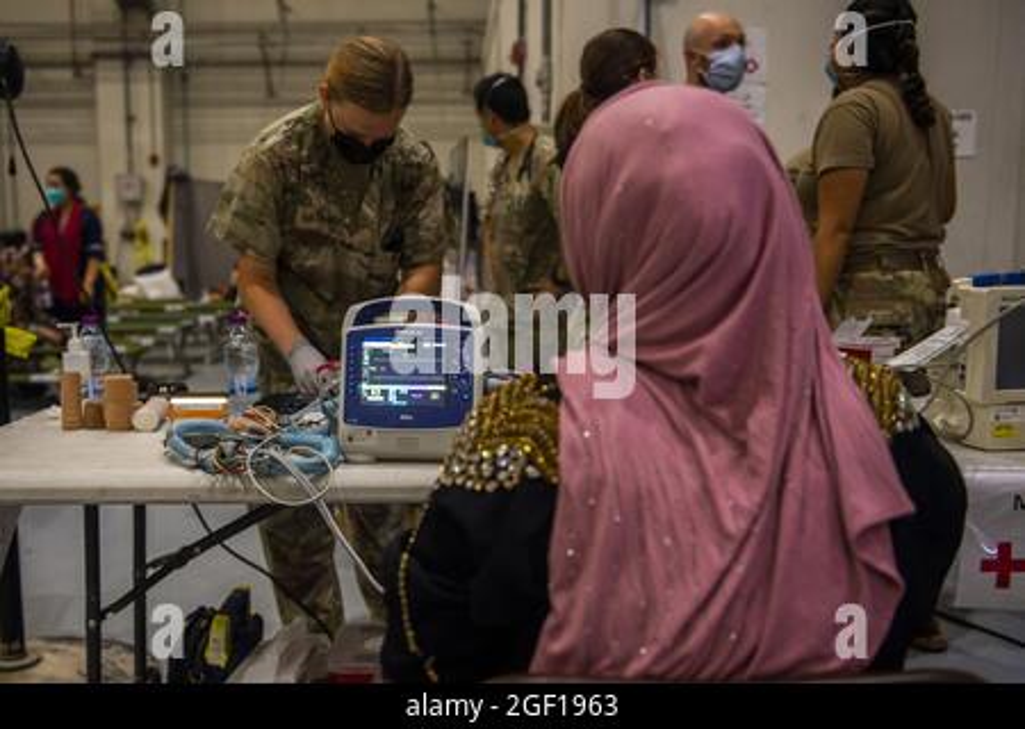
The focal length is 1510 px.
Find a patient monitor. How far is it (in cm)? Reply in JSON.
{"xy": [406, 377], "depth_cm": 290.9}
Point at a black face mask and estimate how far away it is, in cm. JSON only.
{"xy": [356, 146], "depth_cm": 348.5}
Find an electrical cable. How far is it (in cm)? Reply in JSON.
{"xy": [267, 575], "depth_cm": 365.3}
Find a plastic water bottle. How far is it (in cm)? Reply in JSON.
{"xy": [240, 365], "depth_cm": 345.2}
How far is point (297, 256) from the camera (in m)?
3.616
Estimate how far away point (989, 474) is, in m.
3.001
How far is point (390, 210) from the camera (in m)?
3.688
